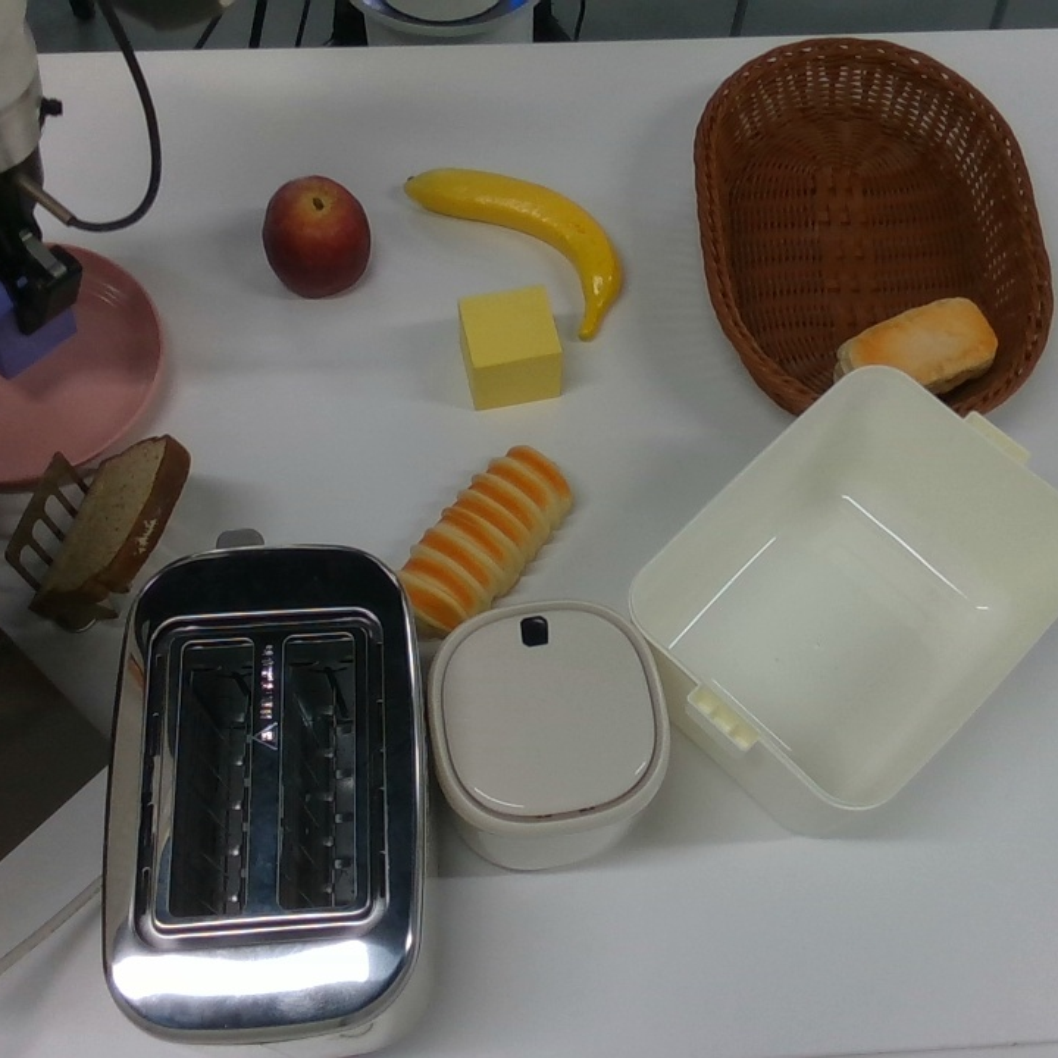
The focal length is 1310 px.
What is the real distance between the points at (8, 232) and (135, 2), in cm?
17.4
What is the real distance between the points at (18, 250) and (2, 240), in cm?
1.2
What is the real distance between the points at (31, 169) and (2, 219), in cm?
3.5
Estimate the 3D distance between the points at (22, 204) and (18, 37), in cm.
12.1
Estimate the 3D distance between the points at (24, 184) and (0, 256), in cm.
7.3
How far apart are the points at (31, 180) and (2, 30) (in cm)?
12.7
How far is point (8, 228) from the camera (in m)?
0.759
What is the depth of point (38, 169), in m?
0.754
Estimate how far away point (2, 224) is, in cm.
75.2
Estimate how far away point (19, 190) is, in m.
0.741
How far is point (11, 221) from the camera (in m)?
0.756
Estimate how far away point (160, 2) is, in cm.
65.9
